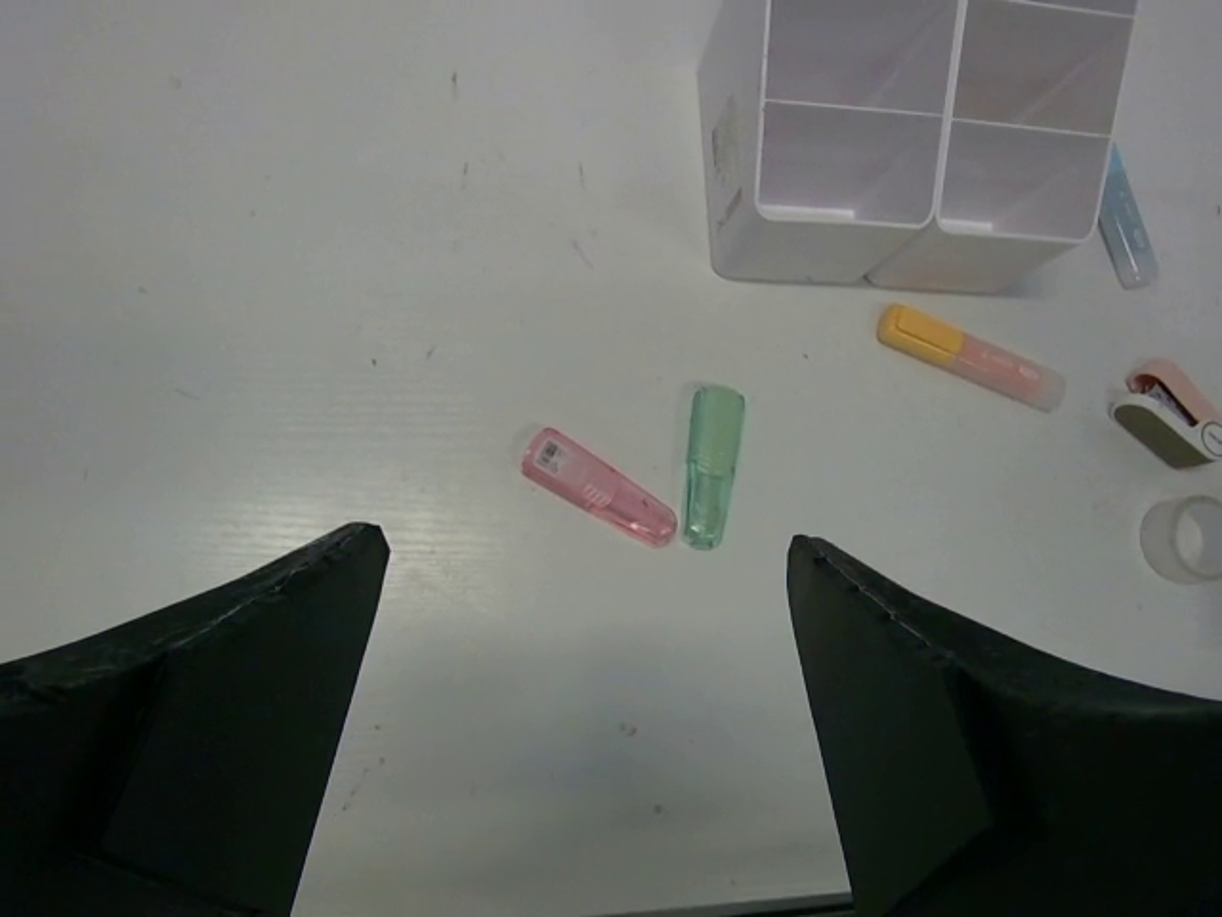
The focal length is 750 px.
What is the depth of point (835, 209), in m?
0.437
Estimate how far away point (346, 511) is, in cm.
36.0
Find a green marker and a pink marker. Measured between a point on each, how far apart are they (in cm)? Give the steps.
Green marker: at (718, 409), depth ~ 39.3 cm
Pink marker: at (558, 463), depth ~ 37.1 cm
Offset in the image plane ~ 8.7 cm
Depth offset = 39.3 - 37.1 = 2.2 cm
Straight-line distance = sqrt(offset in the image plane**2 + depth offset**2) = sqrt(8.7**2 + 2.2**2) = 9.0 cm
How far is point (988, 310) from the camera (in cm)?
45.0
